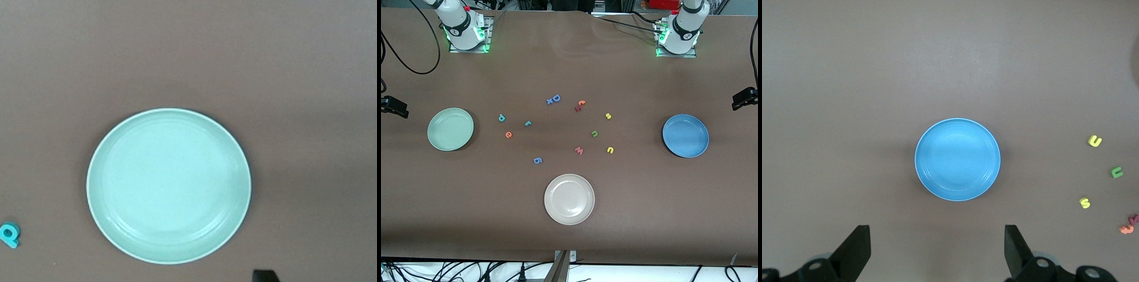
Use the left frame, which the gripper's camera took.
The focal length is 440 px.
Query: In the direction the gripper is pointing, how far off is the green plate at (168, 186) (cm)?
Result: 38.0 cm
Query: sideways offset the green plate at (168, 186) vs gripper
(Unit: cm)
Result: right: 3.0 cm
